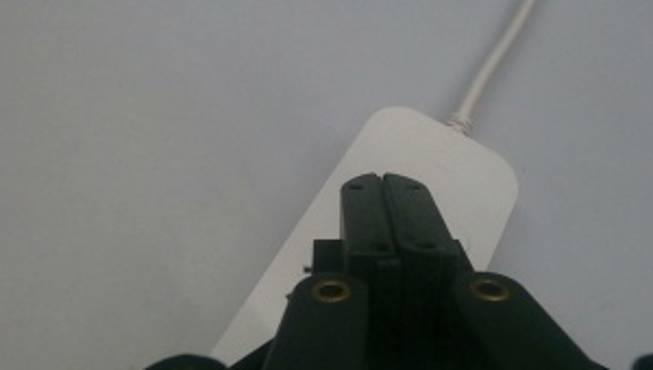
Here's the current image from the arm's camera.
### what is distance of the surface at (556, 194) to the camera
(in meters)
Approximately 0.224 meters.

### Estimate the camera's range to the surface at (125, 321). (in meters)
Approximately 0.179 meters.

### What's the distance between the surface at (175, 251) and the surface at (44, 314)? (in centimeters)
Straight line: 5.2 centimeters.

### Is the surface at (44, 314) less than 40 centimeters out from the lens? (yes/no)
yes

